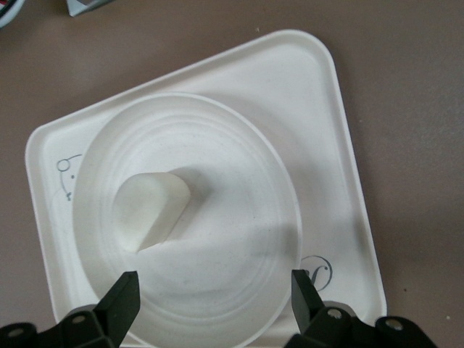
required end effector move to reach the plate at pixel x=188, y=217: left 25 mm / up 17 mm / forward 68 mm
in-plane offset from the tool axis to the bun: left 46 mm / up 31 mm
